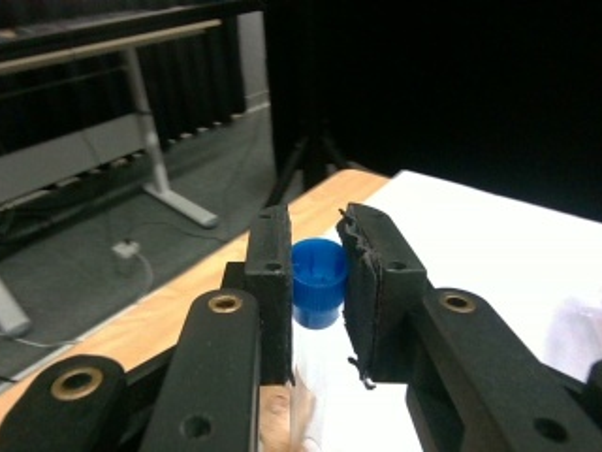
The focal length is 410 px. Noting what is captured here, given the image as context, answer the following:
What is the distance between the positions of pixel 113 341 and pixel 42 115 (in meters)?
1.650

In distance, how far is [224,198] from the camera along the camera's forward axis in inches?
70.95

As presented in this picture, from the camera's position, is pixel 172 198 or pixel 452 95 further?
pixel 172 198

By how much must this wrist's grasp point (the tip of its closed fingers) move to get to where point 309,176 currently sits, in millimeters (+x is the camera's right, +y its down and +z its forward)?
(28, -206, 1519)

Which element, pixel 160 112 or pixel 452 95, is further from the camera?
pixel 160 112

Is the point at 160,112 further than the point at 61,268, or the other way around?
the point at 160,112

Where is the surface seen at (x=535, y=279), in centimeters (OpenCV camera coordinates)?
(22.6, 5.2, 40.6)

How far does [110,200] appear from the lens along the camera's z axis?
1.831 metres

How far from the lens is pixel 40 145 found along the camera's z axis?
139.5cm

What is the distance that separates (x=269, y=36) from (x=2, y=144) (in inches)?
45.41

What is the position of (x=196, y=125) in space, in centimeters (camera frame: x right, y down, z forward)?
(-61.9, -59.5, 238.4)

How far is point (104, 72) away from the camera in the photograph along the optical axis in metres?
1.694

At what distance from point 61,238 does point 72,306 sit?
0.442m

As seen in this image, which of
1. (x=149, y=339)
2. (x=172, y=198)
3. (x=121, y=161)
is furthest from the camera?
(x=121, y=161)

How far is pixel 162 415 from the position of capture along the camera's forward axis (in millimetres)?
48

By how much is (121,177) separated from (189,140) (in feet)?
1.709

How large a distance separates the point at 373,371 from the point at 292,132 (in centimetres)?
148.3

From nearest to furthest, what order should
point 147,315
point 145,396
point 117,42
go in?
1. point 145,396
2. point 147,315
3. point 117,42

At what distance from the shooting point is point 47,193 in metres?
1.894

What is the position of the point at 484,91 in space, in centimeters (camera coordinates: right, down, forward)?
(44.6, -32.9, 101.9)

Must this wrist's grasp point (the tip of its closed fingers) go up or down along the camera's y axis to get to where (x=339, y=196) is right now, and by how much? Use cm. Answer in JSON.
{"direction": "up", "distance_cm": 4.9}

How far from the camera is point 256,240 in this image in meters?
0.088

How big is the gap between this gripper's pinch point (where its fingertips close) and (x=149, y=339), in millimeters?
319

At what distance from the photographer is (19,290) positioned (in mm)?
1335

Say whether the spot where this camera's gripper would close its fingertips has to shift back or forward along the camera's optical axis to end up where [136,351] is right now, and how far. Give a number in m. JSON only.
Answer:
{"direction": "forward", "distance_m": 0.254}

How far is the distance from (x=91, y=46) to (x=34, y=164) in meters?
0.610

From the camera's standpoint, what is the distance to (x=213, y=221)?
1600 mm
